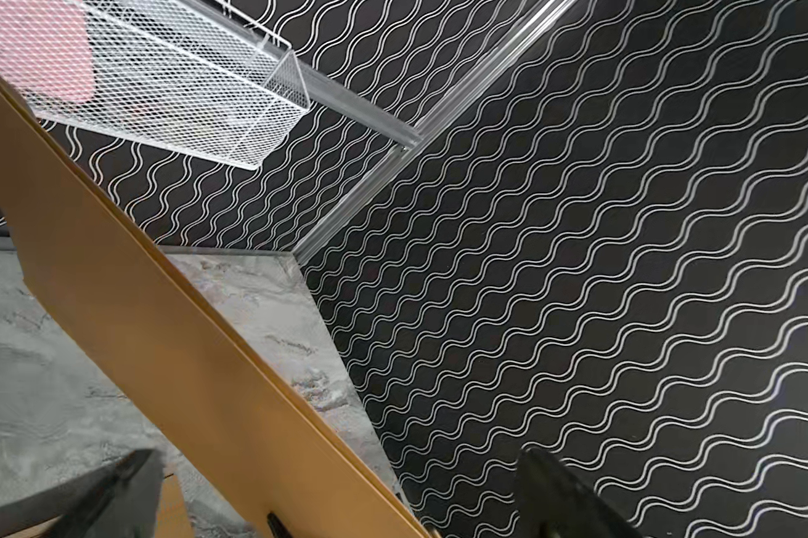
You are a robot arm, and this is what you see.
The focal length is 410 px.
[request] Relative to my gripper, is the bag @ [171, 328] on the left or the right?
[reply] left
